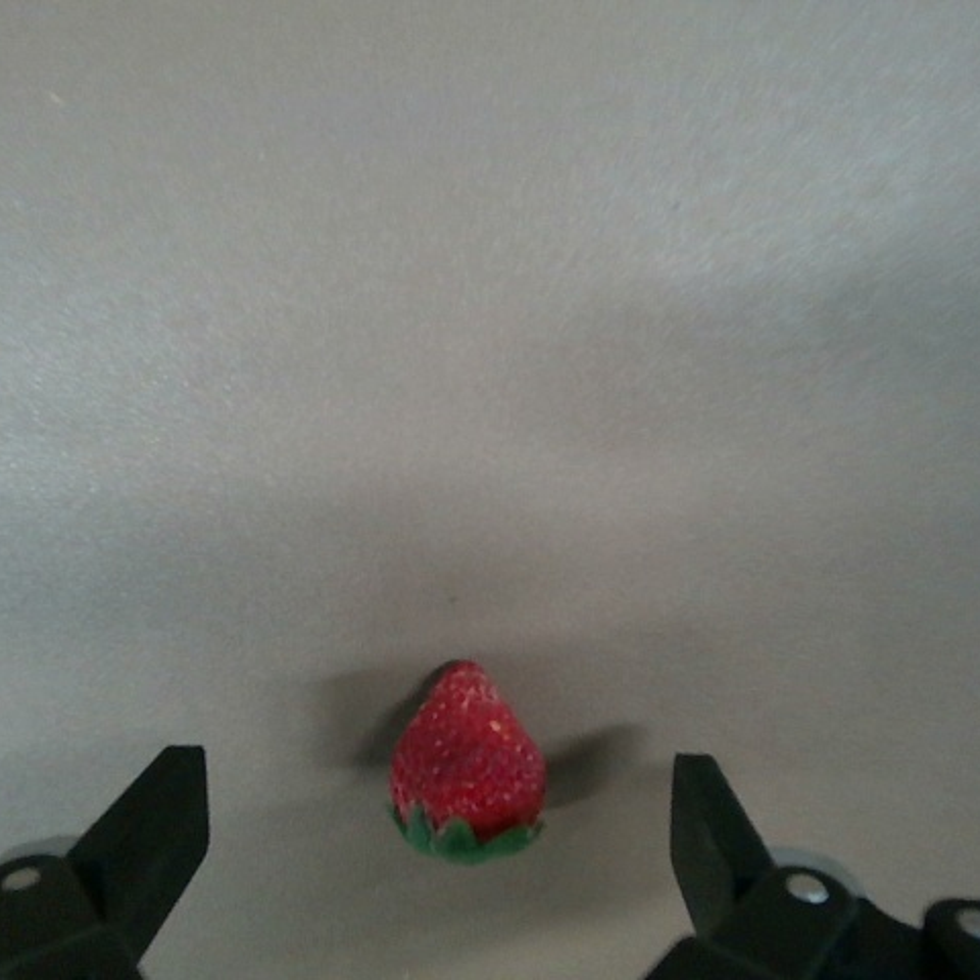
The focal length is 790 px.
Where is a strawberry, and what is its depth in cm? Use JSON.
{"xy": [468, 780], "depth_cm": 14.8}
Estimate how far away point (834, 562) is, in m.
0.16
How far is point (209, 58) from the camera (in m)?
0.15
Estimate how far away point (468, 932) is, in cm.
17.7
